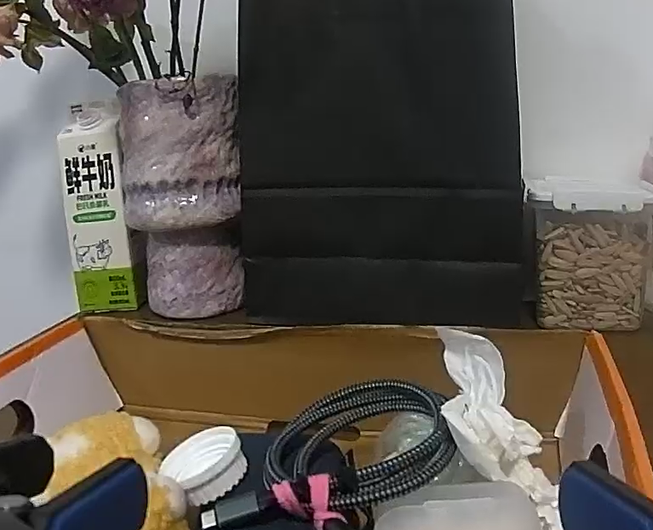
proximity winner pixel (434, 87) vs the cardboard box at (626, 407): The cardboard box at (626, 407)
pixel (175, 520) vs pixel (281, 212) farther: Pixel (281, 212)
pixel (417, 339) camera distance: 34.7 cm
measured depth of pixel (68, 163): 64.0 cm
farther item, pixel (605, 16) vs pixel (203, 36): Pixel (203, 36)
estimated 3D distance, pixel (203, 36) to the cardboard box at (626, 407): 60.0 cm
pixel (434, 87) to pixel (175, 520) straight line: 39.6 cm
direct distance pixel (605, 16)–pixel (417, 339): 41.1 cm
